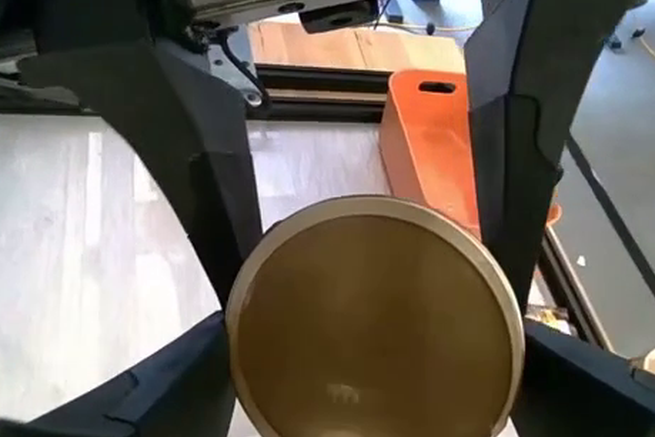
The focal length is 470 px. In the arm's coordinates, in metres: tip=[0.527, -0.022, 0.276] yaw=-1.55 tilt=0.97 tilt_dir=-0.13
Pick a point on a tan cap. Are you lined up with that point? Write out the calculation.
Tan cap: at (377, 342)
Spot straight below the gripper: (370, 327)
Gap right in the image ~ -0.002 m
Gap up in the image ~ -0.008 m
Image right, in the arm's axes = (cos(yaw), sin(yaw)) = (cos(-1.55), sin(-1.55)) = (0.021, -1.000)
Image up, in the arm's axes = (-sin(yaw), cos(yaw)) = (1.000, 0.021)
Move = gap right * image right + gap up * image up = -0.002 * (0.021, -1.000) + (-0.008) * (1.000, 0.021) = (-0.008, 0.002) m
Target = tip + move = (0.527, -0.022) + (-0.008, 0.002) = (0.519, -0.020) m
Distance to move = sqrt((-0.008)**2 + 0.002**2) = 0.008 m
Lined up (within 0.02 m)? 0.008 < 0.02, so yes
